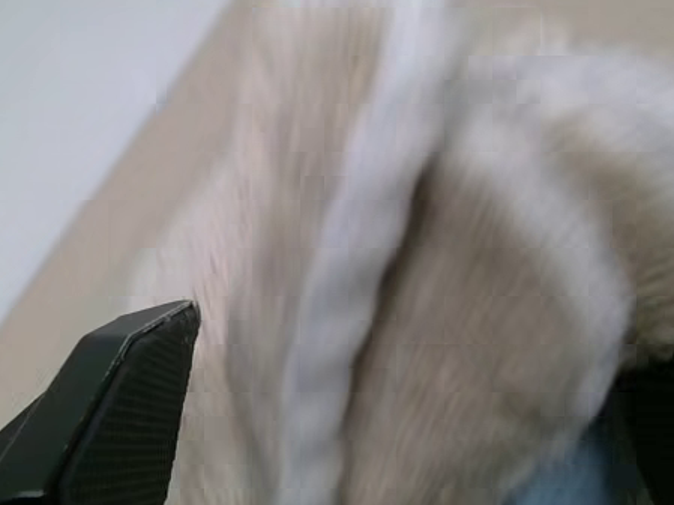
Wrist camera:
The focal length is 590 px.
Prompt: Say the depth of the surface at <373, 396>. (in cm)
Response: Around 8.3 cm

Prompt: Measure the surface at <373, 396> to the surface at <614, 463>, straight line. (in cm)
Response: Around 3.6 cm

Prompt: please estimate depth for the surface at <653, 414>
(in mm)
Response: Around 78 mm

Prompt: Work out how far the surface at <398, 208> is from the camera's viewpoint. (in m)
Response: Around 0.079 m

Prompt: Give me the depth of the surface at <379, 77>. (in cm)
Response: Around 7.7 cm

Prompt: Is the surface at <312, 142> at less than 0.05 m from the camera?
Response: No

